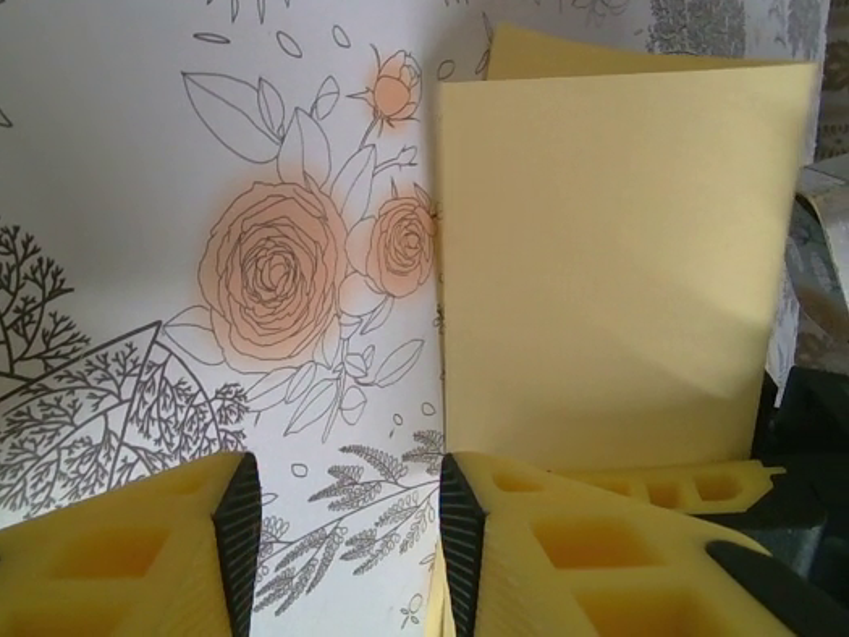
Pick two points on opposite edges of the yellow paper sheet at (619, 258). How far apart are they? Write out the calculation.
Real size ~ 8.6 cm
Edge pixels: (442, 238), (778, 277)
Size in pixels = sqrt((778 - 442)**2 + (277 - 238)**2) = 338 px
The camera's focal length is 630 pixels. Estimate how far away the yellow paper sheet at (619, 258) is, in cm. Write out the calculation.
Distance from the camera = focal length * real size / size in pixels = 630 * 8.6 / 338 = 16.0 cm
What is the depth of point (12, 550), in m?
0.064
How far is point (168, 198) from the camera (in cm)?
11.5
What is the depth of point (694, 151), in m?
0.148
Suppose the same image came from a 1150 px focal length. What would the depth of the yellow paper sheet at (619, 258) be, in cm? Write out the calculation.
Distance from the camera = focal length * real size / size in pixels = 1150 * 8.6 / 338 = 29.3 cm
